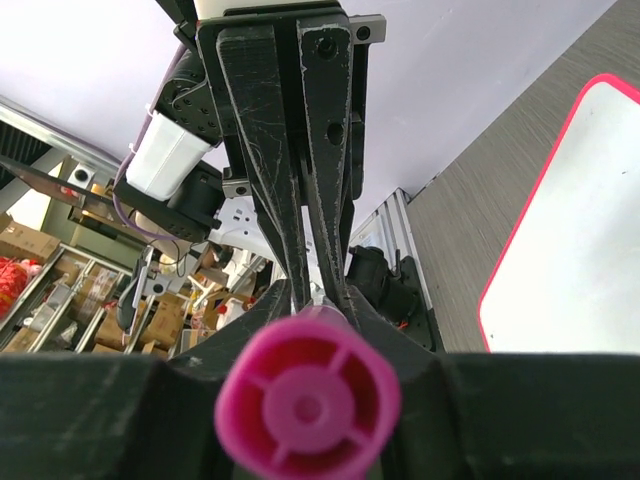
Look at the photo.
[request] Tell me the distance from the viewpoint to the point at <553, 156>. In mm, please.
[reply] around 341 millimetres
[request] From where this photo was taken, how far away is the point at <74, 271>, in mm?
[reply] around 3975 millimetres
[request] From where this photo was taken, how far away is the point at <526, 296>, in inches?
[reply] around 14.6 inches
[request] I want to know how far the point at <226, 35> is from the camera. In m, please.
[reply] around 0.143 metres
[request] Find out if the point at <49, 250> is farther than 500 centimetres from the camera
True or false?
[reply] false
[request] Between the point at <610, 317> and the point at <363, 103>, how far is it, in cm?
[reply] around 22.2 centimetres
